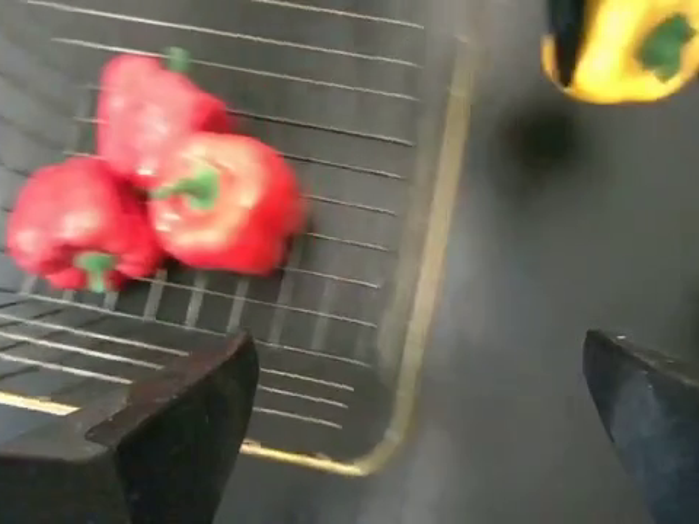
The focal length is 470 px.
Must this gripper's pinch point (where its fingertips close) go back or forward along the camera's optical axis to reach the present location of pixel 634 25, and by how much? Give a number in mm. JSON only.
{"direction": "forward", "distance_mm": 103}

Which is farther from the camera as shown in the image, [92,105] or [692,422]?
[92,105]

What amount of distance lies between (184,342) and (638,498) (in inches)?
12.16

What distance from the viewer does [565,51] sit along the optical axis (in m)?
0.227

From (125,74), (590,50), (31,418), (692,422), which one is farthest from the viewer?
(31,418)

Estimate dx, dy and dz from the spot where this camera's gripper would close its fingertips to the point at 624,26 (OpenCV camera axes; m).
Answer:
(0.111, -0.131, 0.104)

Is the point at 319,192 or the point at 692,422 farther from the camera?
the point at 319,192

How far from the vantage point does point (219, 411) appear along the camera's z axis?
86mm

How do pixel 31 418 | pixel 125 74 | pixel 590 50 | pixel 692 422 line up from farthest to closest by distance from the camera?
pixel 31 418
pixel 125 74
pixel 590 50
pixel 692 422

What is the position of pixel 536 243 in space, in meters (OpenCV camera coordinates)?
(0.127, -0.012, 0.311)

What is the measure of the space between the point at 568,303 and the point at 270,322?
0.651 feet

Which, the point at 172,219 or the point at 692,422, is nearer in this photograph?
the point at 692,422

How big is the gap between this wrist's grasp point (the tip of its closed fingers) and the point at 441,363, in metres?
0.205

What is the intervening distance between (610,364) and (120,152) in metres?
0.278

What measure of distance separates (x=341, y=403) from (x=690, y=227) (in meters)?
0.264

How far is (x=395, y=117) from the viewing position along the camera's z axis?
331 millimetres

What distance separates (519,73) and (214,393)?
1.069ft

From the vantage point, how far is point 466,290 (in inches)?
12.20

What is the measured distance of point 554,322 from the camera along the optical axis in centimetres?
30.2

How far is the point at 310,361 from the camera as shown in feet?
1.017

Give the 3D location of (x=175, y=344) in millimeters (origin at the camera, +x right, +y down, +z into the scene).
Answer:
(-114, 55, 319)

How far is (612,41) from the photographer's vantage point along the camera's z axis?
0.717ft

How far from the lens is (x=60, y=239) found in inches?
10.72

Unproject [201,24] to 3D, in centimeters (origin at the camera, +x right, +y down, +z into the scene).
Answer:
(-10.8, -17.4, 35.3)

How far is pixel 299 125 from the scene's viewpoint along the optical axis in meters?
0.335

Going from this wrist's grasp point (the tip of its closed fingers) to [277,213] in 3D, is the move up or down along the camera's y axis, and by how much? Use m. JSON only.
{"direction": "up", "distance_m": 0.046}

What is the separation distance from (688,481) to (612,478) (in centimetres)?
26.2
